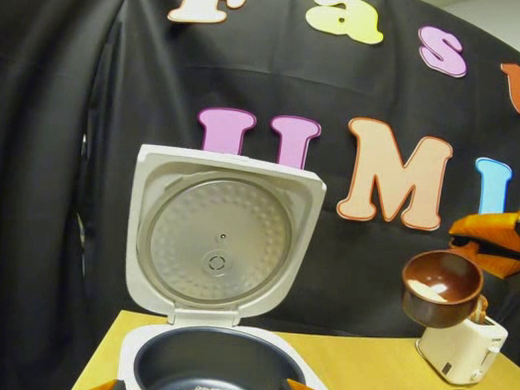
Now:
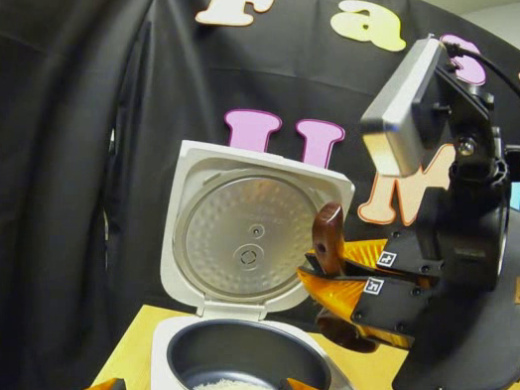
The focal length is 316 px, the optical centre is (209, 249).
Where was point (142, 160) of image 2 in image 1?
[115, 162]
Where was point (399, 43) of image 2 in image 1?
[376, 35]
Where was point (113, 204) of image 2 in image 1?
[88, 209]
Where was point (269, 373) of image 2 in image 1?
[245, 380]
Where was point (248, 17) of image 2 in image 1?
[221, 14]
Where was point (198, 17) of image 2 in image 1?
[171, 15]
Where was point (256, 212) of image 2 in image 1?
[223, 216]
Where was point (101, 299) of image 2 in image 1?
[80, 305]
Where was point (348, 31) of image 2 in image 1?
[324, 25]
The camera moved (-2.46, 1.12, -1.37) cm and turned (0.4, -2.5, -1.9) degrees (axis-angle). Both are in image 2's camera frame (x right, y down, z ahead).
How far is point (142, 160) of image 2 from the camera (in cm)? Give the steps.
Match in image 1: (115, 162)
Lens distortion: too large to triangulate
Depth by eye ≈ 74.2 cm
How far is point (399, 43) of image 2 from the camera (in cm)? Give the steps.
Match in image 1: (376, 35)
Lens distortion: too large to triangulate
Depth by eye ≈ 60.6 cm
